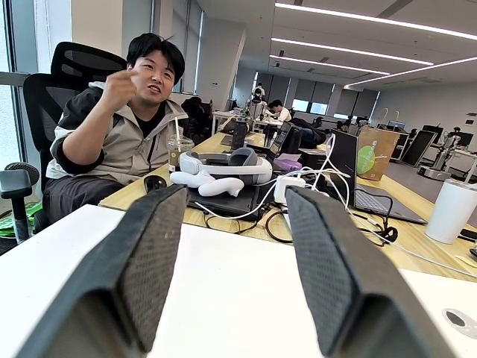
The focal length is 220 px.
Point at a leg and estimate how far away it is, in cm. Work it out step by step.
Position in the image: (68, 193)
Endpoints: (43, 204), (104, 179)
Size in the image = √((104 - 43)² + (204 - 179)²) = 66 px
Real size ≈ 22.6 cm
Depth = focal length · real size / size in the image = 220 · 22.6 / 66 = 75.3 cm
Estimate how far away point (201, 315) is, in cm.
31.9
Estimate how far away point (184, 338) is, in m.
0.287
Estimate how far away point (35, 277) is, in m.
0.335
